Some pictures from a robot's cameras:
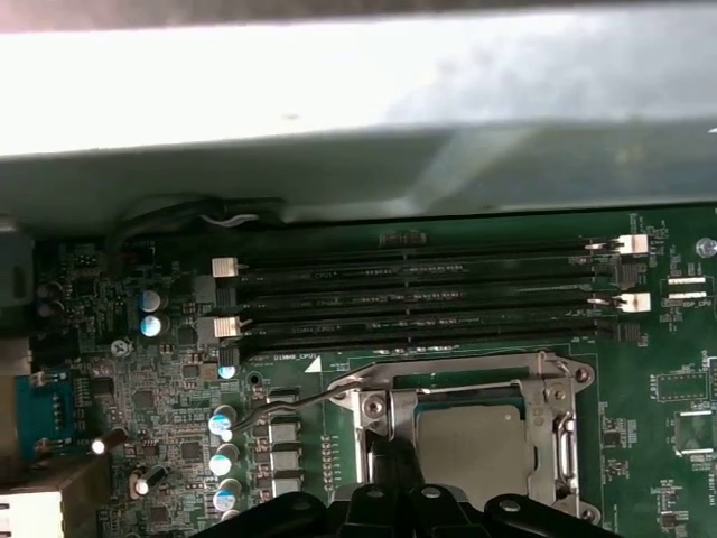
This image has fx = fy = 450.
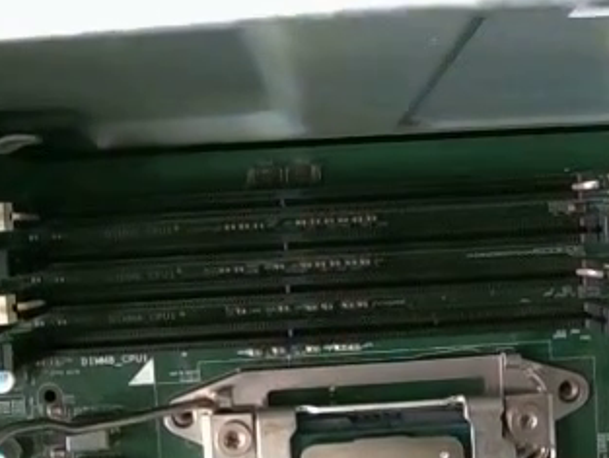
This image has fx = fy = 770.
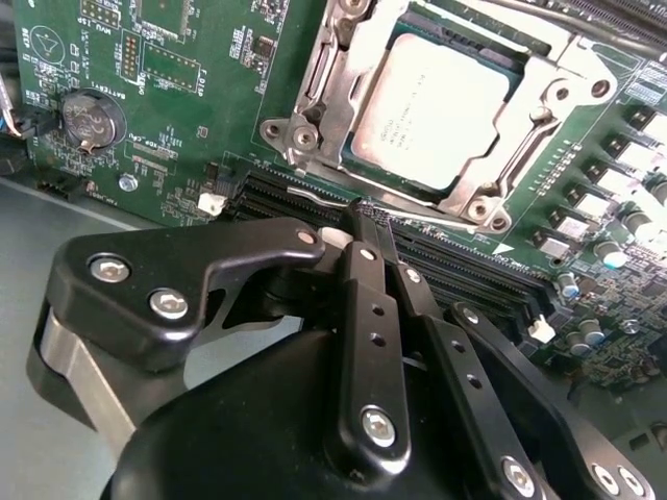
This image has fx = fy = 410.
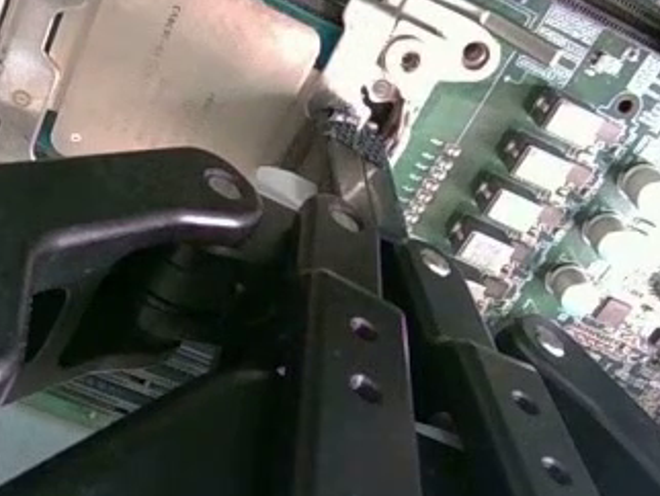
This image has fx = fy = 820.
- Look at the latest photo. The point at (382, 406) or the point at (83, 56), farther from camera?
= point at (83, 56)
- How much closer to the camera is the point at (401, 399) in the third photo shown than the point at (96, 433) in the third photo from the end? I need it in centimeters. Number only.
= 10.9
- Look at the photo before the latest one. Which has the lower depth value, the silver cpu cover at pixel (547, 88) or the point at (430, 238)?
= silver cpu cover at pixel (547, 88)
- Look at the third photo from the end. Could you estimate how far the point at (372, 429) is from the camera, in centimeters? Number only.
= 18.1
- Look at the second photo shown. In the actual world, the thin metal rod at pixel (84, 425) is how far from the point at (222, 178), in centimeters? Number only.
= 6.6
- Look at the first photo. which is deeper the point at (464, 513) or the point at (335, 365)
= point at (335, 365)
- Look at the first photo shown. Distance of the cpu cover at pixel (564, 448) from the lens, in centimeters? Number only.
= 16.6
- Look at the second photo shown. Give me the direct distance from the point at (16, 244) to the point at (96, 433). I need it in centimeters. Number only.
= 4.8
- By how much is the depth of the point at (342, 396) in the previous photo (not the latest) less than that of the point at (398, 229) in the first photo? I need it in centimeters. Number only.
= 10.0
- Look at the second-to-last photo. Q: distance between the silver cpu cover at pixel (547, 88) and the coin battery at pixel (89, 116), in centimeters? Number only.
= 15.9
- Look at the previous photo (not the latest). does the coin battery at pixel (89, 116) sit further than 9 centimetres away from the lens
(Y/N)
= Y
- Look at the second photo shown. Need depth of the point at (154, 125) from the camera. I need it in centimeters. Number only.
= 17.6
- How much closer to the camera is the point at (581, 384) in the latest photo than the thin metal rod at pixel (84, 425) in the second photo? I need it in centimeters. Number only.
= 6.4
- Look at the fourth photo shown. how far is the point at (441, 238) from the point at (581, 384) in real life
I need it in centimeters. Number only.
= 6.1
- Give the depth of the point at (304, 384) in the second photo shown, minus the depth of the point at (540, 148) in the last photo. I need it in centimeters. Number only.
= 2.7
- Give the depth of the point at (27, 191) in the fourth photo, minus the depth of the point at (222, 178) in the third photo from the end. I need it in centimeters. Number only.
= -9.6
